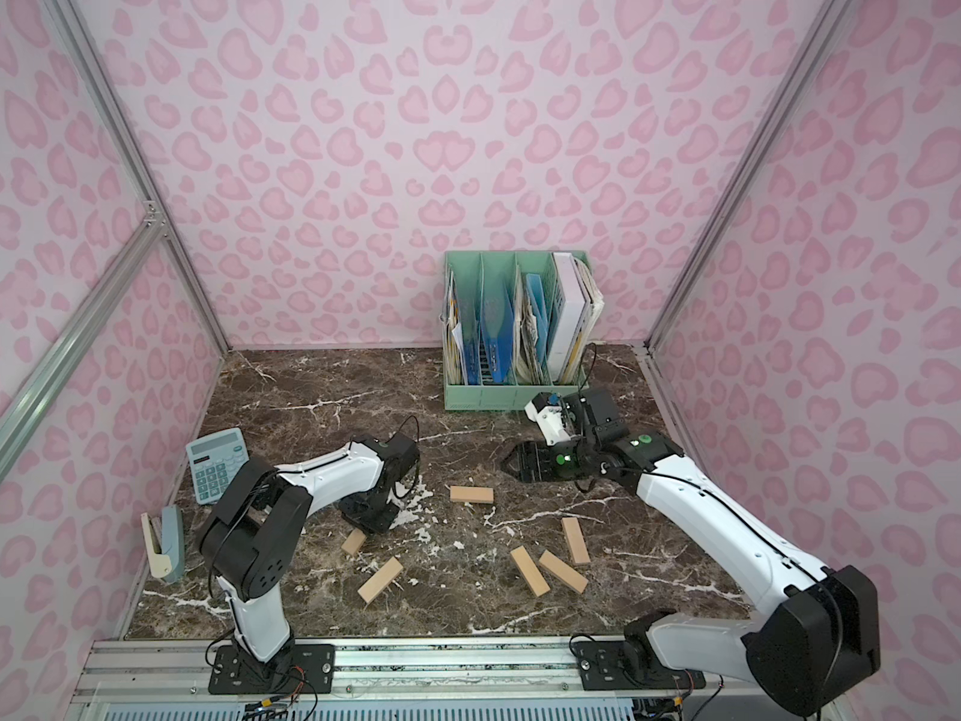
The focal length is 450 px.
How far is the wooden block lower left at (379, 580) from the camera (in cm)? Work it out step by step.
Edge pixels: (361, 598), (397, 561)
Real span ≈ 9.1 cm
Span in the image = sqrt((397 - 361)^2 + (598 - 561)^2) = 52 px
Distance from the camera = focal length * real span / span in the image = 450 * 9.1 / 52 = 78.8 cm
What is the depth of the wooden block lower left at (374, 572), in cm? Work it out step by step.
Edge pixels: (357, 590), (391, 555)
Real span ≈ 8.7 cm
Span in the image = sqrt((391 - 357)^2 + (590 - 555)^2) = 49 px
Distance from the camera = focal length * real span / span in the image = 450 * 8.7 / 49 = 79.9 cm
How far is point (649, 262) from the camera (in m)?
1.080
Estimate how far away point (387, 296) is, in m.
1.153
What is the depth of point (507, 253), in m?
1.047
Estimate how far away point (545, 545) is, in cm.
88.4
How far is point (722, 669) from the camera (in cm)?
53.3
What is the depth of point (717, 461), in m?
1.028
